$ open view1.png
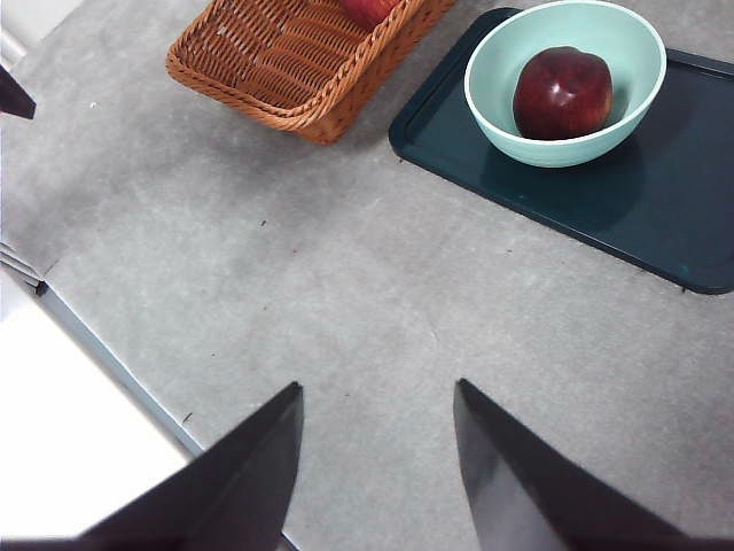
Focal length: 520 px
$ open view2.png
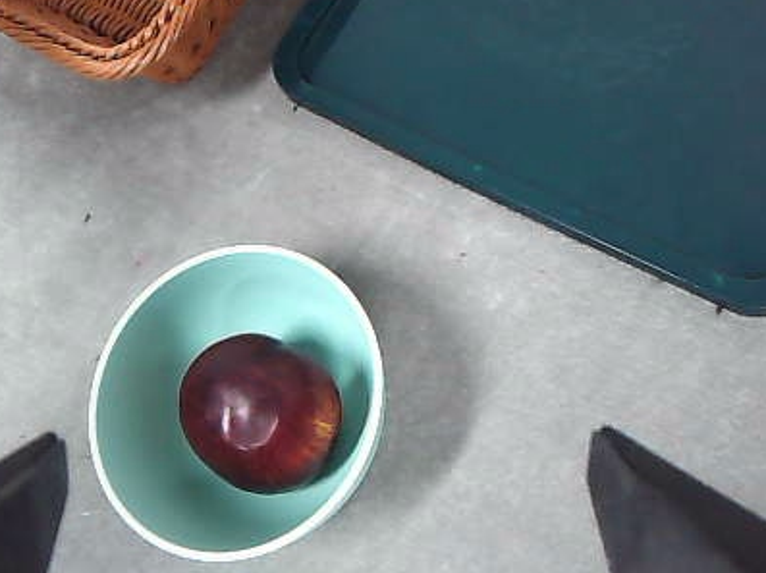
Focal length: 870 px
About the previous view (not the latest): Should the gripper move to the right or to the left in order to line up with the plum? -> Right.
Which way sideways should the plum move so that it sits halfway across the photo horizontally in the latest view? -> Right.
